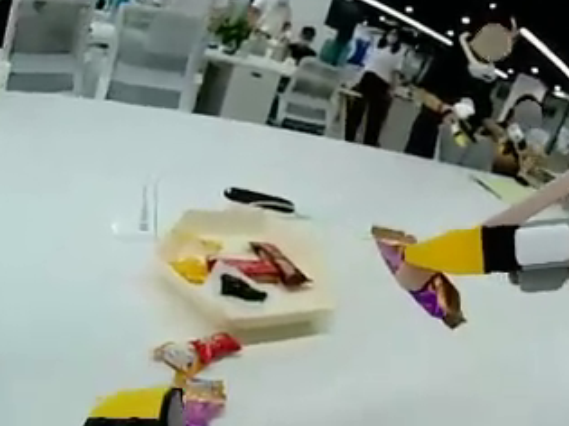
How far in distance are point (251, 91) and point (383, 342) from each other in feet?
8.65

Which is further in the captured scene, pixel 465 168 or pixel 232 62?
pixel 232 62

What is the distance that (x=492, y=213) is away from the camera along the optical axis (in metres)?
1.01

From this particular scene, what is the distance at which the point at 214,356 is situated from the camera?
0.32 m

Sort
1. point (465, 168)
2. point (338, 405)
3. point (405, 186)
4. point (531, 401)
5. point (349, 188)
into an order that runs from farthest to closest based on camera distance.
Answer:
point (465, 168)
point (405, 186)
point (349, 188)
point (531, 401)
point (338, 405)

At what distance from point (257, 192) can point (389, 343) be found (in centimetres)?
33.9

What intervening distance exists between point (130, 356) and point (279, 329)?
15.6 centimetres

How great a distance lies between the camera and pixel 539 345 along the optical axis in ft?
1.45

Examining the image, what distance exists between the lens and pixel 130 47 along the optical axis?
5.226ft

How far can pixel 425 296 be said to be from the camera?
21.6 cm

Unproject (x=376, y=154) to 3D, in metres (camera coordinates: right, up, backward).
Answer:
(0.298, 0.193, -1.217)

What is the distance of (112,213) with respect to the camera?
0.48m

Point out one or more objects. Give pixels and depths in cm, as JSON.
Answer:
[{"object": "tray", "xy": [277, 320], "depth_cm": 36.1}, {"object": "packet", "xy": [425, 282], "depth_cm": 21.4}]

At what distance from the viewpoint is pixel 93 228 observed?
0.44 metres

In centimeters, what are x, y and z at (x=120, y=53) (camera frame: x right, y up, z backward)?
(-82.8, 72.3, -159.3)

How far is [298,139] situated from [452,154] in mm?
823

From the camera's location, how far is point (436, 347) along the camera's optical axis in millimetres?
406

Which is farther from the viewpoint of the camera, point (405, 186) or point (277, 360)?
point (405, 186)
